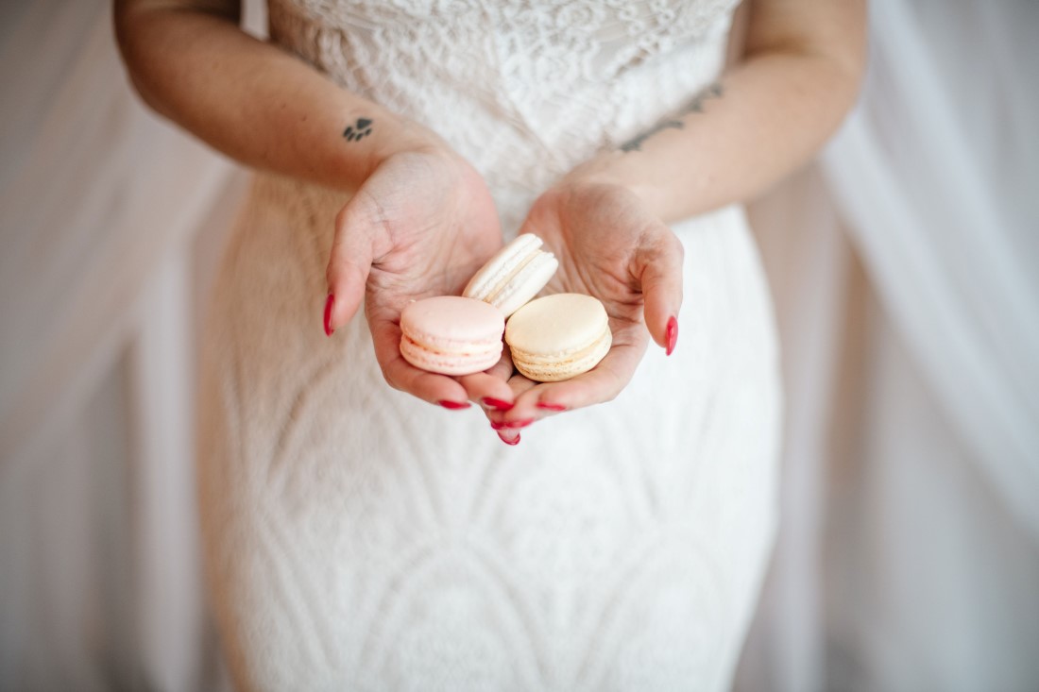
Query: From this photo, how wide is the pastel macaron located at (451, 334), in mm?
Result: Around 44 millimetres across.
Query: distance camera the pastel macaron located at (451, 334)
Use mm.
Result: About 560 millimetres.
